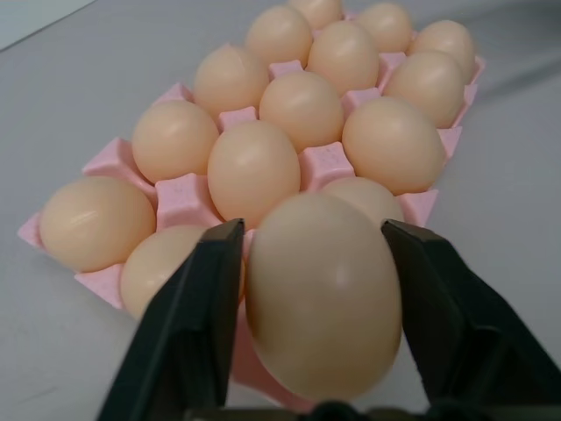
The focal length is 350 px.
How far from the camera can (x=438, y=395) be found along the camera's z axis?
68 mm

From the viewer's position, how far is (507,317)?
0.064 meters

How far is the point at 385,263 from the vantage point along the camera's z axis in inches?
3.28

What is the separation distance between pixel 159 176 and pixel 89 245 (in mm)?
39

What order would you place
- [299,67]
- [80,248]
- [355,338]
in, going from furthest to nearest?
[299,67] → [80,248] → [355,338]

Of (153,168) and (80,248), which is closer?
(80,248)

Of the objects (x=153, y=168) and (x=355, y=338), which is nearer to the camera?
(x=355, y=338)

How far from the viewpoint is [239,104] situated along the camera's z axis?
15.4 cm

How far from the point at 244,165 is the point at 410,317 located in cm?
7.5

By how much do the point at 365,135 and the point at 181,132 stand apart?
72 millimetres

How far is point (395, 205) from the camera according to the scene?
0.129 metres

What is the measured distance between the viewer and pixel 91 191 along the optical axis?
124 mm

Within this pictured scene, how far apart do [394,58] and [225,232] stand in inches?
6.01

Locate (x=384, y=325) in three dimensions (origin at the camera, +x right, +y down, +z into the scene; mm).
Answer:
(23, 25, 77)

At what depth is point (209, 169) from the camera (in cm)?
13.3

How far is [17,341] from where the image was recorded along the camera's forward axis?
0.428 feet

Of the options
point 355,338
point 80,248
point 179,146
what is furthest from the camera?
point 179,146

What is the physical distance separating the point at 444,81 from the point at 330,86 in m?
0.054

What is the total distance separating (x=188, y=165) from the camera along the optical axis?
13.8 centimetres

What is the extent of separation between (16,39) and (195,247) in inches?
10.74

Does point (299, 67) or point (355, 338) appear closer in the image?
point (355, 338)

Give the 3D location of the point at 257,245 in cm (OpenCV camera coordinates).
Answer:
(-0.6, 0.9, 9.4)

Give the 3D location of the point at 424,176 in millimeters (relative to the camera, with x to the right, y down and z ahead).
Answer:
(57, -14, 137)
